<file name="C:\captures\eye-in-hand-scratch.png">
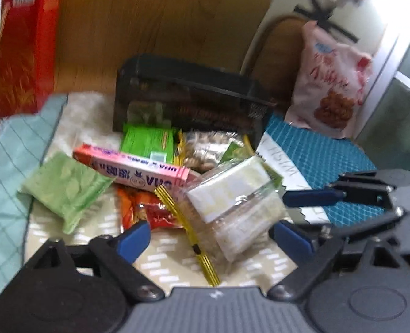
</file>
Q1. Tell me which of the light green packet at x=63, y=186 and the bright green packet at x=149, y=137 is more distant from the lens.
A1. The bright green packet

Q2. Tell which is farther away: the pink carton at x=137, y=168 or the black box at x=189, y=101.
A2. The black box

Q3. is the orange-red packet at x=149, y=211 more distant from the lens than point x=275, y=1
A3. No

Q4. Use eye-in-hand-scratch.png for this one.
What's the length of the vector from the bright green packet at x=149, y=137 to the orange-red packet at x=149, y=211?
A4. 98 millimetres

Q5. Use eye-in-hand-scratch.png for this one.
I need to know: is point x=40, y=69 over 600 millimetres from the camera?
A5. No

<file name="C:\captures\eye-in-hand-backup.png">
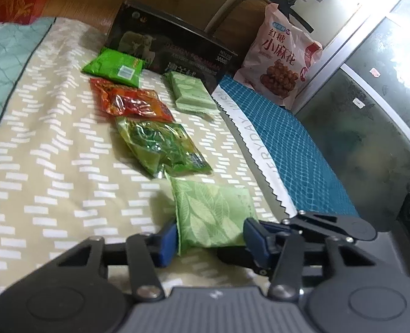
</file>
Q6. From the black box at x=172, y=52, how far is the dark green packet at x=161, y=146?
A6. 189 millimetres

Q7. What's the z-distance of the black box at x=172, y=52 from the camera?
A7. 310 millimetres

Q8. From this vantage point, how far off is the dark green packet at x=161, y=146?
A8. 200 millimetres

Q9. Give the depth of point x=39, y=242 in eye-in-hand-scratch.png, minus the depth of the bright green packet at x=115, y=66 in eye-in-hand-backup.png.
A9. -99 millimetres

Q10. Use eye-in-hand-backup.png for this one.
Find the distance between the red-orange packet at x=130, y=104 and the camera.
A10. 216 millimetres

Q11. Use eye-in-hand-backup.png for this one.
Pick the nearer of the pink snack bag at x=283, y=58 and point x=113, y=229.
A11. Point x=113, y=229

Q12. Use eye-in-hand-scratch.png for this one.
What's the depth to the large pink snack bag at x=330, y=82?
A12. 395 millimetres

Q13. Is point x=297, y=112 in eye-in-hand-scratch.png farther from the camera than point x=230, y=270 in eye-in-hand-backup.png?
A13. Yes

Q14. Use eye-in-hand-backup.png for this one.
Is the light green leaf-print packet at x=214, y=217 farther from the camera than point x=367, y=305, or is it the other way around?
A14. The light green leaf-print packet at x=214, y=217

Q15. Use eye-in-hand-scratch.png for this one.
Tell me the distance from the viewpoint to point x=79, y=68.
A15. 339 millimetres

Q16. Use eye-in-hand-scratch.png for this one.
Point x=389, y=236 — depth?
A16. 108 millimetres

